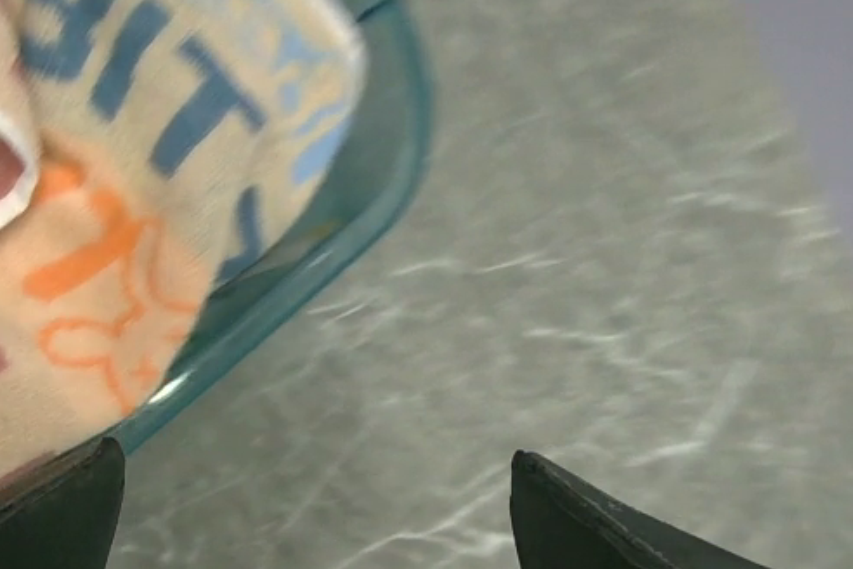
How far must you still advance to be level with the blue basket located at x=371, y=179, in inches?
To be level with the blue basket located at x=371, y=179, the gripper must still advance 6.5 in.

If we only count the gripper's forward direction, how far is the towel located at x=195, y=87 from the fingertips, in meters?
The fingertips would draw level with the towel located at x=195, y=87 after a forward move of 0.117 m.

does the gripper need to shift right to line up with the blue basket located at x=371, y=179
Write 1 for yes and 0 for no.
1

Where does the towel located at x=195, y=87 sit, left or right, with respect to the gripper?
Relative to the gripper, the towel located at x=195, y=87 is on the left.

